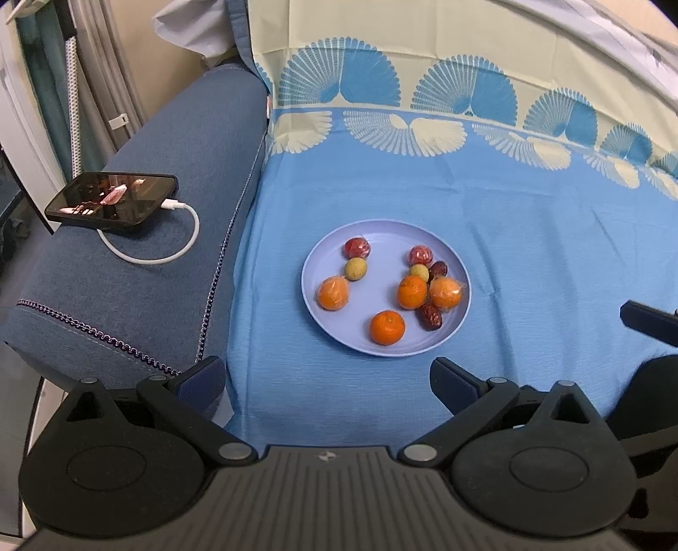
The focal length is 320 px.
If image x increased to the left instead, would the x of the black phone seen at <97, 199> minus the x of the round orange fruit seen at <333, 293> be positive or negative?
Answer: positive
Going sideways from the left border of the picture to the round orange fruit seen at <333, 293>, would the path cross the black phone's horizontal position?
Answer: yes
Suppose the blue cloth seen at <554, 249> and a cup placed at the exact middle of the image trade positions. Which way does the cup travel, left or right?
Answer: right
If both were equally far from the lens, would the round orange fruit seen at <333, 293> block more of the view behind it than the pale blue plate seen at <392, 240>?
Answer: no
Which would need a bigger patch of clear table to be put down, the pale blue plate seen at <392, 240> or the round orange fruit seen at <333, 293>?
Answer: the pale blue plate
